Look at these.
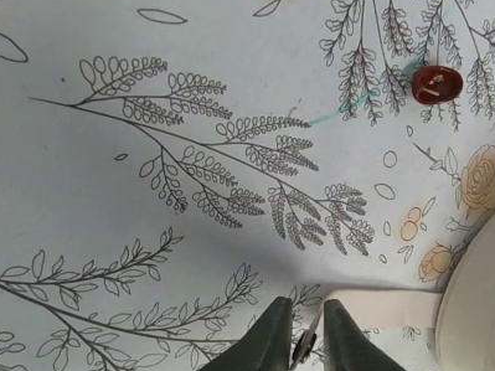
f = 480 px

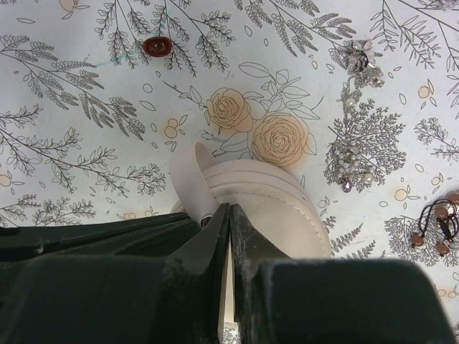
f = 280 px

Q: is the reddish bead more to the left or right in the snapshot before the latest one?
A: right
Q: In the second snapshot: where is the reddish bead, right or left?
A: left
